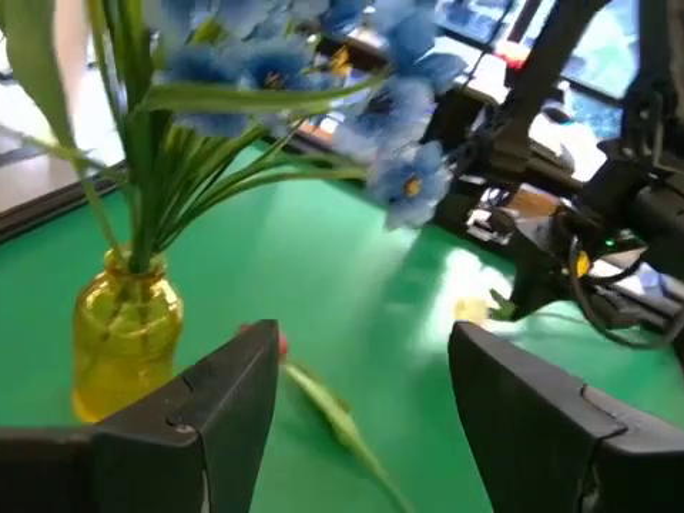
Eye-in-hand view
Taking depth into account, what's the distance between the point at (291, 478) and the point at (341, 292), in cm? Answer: 22.8 cm
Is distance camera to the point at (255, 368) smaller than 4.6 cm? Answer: nope
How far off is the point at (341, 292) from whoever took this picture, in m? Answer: 0.522 m
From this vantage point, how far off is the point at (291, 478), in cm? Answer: 33.2 cm
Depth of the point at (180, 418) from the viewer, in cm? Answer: 6.1 cm
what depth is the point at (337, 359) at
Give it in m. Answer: 0.440 m
